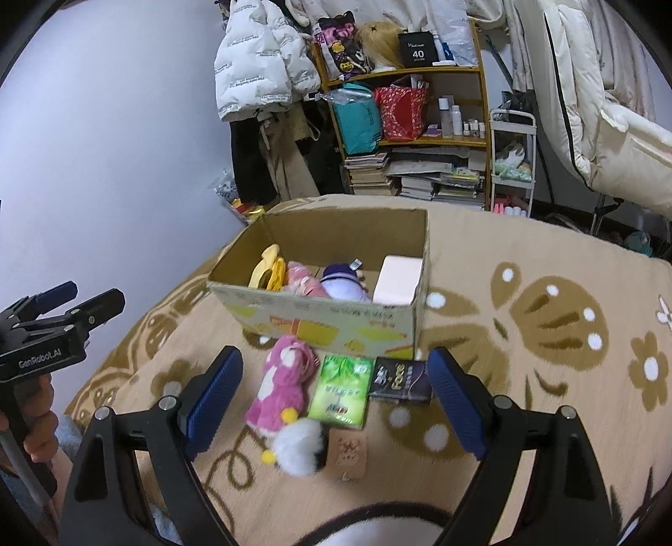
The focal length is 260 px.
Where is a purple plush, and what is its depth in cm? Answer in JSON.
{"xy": [342, 281], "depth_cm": 32.0}
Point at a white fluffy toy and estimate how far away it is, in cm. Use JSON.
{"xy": [298, 447], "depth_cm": 19.6}
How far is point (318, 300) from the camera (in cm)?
22.3
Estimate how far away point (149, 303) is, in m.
1.066
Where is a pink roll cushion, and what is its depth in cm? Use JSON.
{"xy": [397, 279], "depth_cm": 28.8}
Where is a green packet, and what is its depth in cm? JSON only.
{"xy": [342, 391], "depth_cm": 23.9}
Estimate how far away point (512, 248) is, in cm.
35.9
